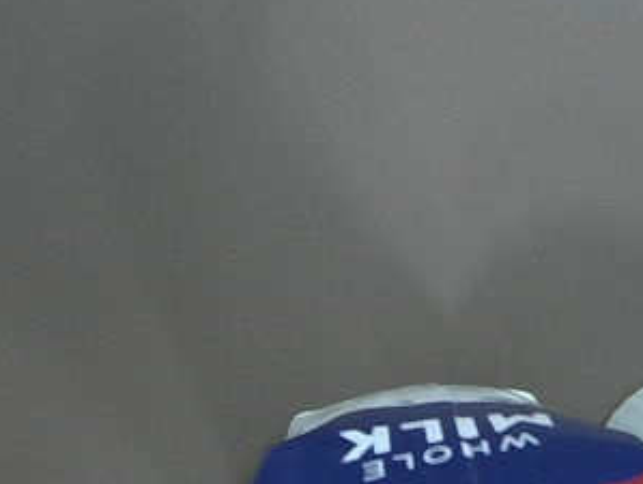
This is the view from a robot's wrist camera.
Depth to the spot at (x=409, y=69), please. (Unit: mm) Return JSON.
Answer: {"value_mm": 320}
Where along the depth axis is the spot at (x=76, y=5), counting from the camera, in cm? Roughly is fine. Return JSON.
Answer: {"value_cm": 32}
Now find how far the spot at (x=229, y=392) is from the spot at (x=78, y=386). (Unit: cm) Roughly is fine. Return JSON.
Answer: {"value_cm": 5}
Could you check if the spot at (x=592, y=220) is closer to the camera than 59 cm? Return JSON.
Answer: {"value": true}
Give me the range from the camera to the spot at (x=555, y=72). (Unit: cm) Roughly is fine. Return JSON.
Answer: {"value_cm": 32}
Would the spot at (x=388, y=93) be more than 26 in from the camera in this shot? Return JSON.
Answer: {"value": false}
